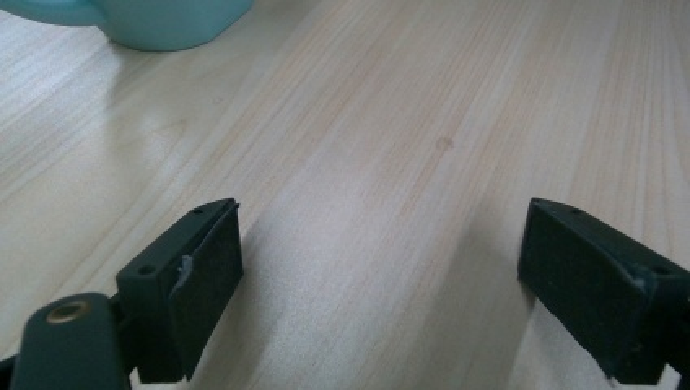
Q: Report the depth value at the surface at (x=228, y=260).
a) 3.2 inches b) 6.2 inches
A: a
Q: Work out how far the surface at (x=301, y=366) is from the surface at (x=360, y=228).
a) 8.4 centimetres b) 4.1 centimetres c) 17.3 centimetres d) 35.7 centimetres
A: b
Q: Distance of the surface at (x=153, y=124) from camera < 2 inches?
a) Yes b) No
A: b
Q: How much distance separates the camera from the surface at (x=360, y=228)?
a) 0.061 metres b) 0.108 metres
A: b
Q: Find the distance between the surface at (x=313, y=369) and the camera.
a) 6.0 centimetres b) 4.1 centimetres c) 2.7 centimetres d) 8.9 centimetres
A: d
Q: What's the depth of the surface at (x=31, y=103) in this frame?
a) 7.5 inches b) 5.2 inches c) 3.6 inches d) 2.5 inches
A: b
